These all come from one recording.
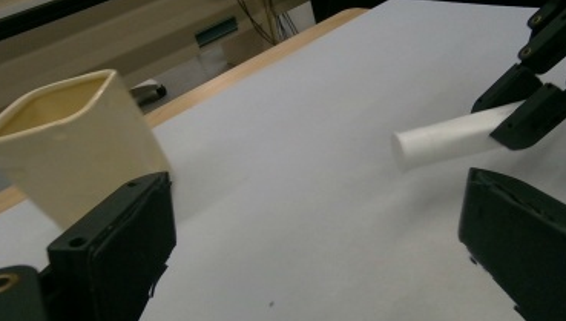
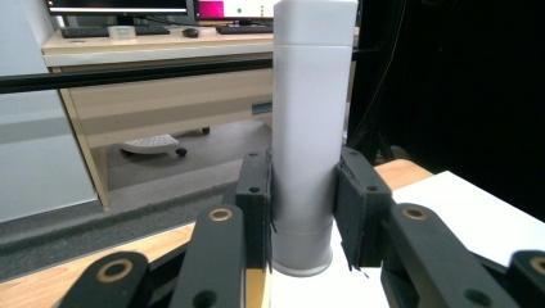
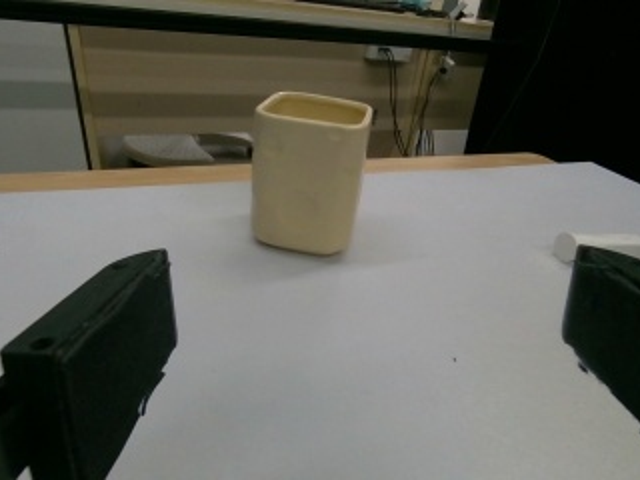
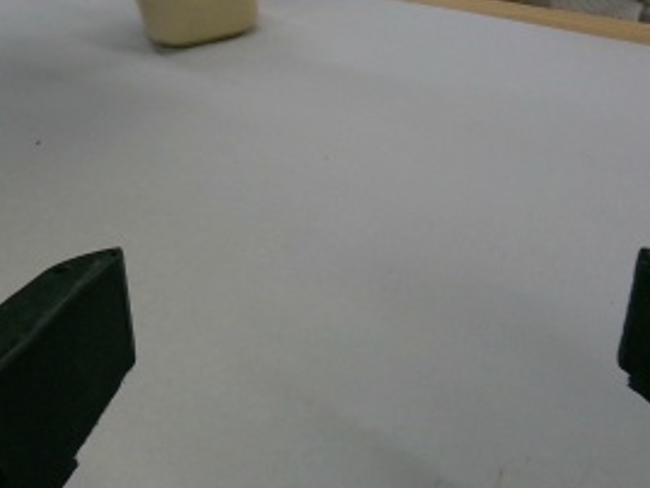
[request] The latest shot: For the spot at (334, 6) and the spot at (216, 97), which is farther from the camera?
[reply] The spot at (334, 6).
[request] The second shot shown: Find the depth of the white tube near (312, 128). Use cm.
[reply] Around 9 centimetres.
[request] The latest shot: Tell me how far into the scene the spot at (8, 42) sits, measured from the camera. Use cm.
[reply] Around 41 centimetres.
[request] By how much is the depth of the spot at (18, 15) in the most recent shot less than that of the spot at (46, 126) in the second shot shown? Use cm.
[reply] 59 centimetres.
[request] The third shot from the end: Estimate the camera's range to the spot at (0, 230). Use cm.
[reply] Around 116 centimetres.
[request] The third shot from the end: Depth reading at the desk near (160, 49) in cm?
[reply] Around 108 centimetres.
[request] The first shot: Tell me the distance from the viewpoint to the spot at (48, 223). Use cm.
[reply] Around 31 centimetres.
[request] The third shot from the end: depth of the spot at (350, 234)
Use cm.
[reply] Around 8 centimetres.
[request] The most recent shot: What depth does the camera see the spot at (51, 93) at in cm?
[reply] Around 34 centimetres.
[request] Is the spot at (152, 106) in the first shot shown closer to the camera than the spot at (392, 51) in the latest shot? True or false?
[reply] False.
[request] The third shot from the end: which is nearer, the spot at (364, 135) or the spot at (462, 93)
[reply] The spot at (462, 93).
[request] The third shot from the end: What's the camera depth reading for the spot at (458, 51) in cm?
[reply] Around 121 centimetres.
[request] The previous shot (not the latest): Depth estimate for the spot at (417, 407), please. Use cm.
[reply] Around 24 centimetres.
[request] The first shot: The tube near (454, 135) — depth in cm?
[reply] Around 20 centimetres.
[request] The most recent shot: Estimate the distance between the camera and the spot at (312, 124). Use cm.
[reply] Around 29 centimetres.
